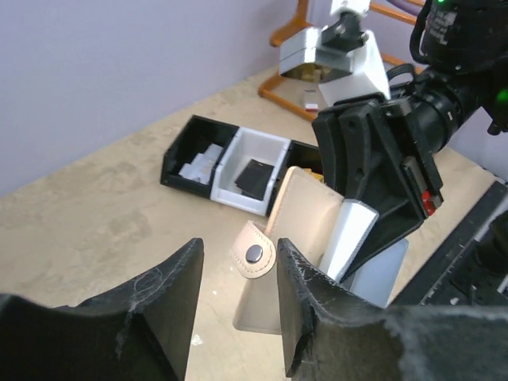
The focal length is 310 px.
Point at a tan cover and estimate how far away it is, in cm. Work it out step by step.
Position in the image: (305, 206)
Endpoints: (236, 327), (315, 179)
Size in pixels = sqrt((315 - 236)^2 + (327 - 179)^2) = 168 px
True size: about 10.3 cm
Depth = focal length * true size / size in pixels = 310 * 10.3 / 168 = 19.0 cm
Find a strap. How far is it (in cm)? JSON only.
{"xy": [252, 252], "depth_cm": 17.1}
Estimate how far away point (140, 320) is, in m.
0.063
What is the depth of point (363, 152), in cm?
20.6
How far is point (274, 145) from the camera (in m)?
0.710
